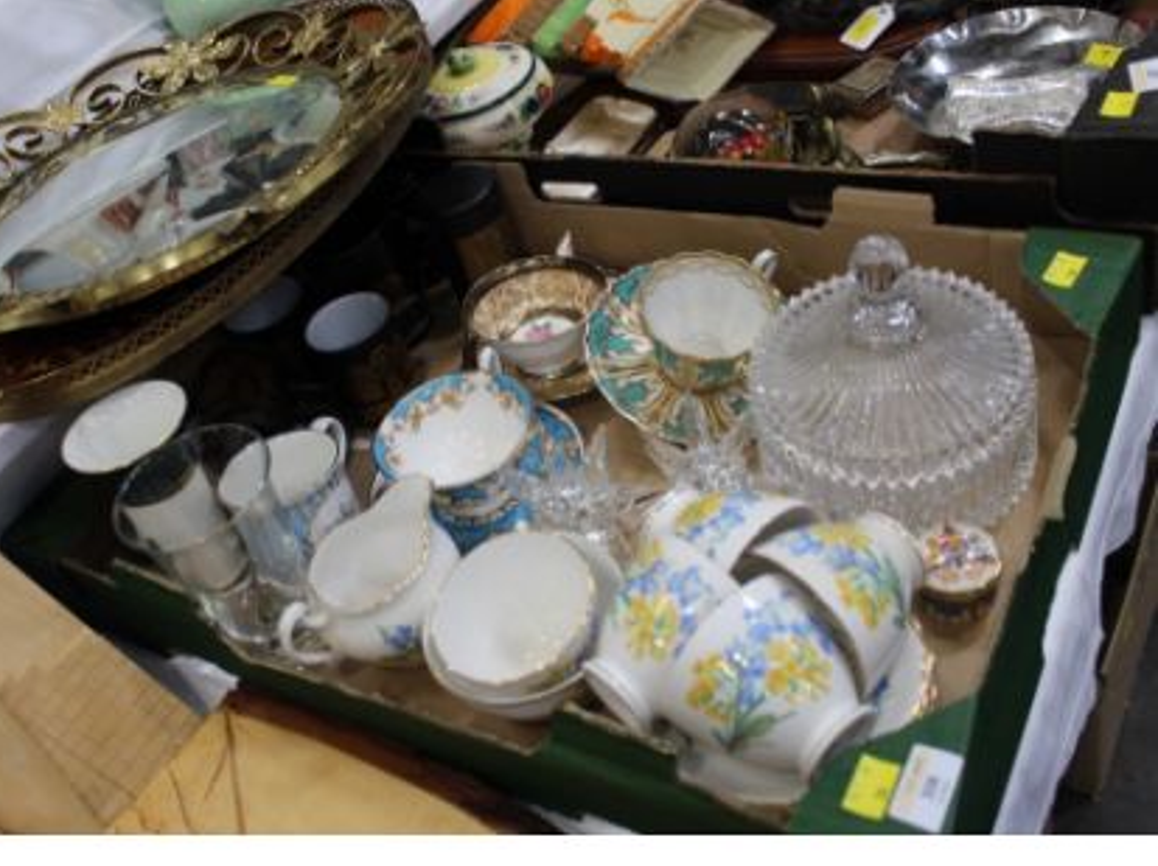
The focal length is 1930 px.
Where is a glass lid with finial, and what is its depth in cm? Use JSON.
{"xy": [898, 393], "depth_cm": 99.7}
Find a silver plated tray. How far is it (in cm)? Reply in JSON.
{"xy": [1005, 71], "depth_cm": 131.4}
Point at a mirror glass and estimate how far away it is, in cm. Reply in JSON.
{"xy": [152, 186], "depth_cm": 116.1}
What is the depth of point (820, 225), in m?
1.135
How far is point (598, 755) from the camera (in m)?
0.916
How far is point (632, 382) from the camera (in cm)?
112.1
